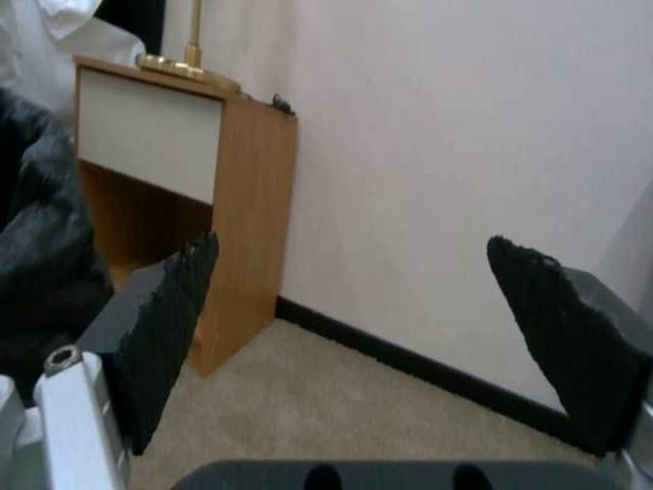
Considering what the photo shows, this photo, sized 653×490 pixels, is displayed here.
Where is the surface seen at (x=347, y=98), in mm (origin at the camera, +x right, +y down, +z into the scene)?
(53, -290, 864)

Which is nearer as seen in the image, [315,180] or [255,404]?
[255,404]

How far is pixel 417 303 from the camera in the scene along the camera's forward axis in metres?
0.847

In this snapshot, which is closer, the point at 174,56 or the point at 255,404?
the point at 255,404

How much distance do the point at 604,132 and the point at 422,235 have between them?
1.325 ft

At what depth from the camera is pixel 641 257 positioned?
68.8cm

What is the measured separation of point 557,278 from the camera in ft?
0.320

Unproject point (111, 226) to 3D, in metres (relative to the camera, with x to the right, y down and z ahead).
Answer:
(-0.543, -0.037, 0.829)

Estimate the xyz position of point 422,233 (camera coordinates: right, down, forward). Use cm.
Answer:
(23.9, -2.5, 83.1)

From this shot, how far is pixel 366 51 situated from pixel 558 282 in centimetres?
83.4

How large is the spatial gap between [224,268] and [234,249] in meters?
0.039

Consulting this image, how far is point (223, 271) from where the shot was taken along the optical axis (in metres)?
0.686

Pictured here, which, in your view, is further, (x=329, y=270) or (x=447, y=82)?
(x=329, y=270)

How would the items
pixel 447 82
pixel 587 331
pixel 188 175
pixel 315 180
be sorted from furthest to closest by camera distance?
pixel 315 180 > pixel 447 82 > pixel 188 175 > pixel 587 331

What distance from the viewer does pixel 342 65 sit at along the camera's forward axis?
2.826 feet

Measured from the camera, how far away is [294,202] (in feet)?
3.063

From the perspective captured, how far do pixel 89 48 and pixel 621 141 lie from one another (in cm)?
121.6

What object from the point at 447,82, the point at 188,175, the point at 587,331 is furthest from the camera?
the point at 447,82

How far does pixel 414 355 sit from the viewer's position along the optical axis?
0.856 m

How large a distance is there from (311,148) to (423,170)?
299 mm

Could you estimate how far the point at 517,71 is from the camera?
734mm

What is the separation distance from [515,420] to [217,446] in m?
0.683

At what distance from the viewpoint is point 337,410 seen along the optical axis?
0.694m
